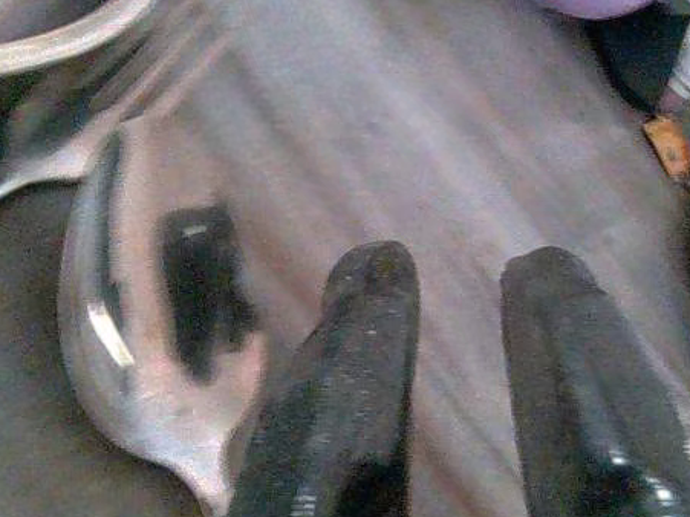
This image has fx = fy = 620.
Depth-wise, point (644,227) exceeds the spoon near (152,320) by 0.240 m.
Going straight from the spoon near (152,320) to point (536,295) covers 0.071 m.
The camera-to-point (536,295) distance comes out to 0.080 m.
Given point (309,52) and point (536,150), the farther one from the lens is point (536,150).
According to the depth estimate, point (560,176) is 0.306 m from the camera.
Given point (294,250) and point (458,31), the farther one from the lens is point (458,31).
